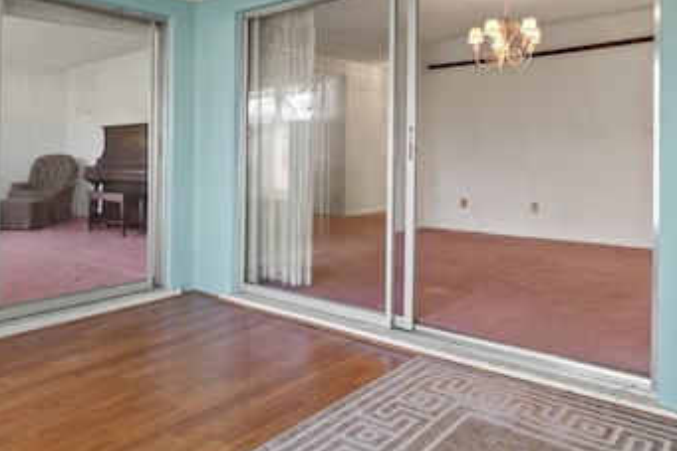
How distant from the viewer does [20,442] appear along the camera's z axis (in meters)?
2.10

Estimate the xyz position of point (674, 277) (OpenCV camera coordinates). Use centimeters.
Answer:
(148, 21, 274)

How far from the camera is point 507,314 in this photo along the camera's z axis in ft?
13.5

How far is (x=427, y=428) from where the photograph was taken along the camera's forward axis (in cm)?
250

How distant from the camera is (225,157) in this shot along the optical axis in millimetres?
4387

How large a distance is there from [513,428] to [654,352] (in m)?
0.83

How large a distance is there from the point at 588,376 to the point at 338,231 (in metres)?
2.10

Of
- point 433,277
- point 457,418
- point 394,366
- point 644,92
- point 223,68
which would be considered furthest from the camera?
point 644,92

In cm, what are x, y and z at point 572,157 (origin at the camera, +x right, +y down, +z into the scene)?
(295, -94, 742)

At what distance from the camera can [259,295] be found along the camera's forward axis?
441 centimetres

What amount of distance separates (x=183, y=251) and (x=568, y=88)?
557 cm

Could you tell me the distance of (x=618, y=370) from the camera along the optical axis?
312cm

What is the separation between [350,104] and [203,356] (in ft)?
7.43

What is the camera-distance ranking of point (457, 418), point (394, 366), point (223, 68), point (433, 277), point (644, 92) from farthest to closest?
1. point (644, 92)
2. point (433, 277)
3. point (223, 68)
4. point (394, 366)
5. point (457, 418)

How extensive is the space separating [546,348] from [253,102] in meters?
2.75

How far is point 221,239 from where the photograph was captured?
448 cm

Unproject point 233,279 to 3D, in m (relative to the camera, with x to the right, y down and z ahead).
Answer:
(-0.92, 0.44, 4.43)

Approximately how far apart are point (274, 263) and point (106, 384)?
199cm

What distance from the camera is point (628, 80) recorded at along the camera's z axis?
703cm

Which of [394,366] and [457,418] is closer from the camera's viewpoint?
[457,418]

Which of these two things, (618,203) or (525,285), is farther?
(618,203)

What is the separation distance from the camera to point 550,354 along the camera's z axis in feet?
10.9

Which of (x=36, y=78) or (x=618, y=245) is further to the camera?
(x=618, y=245)
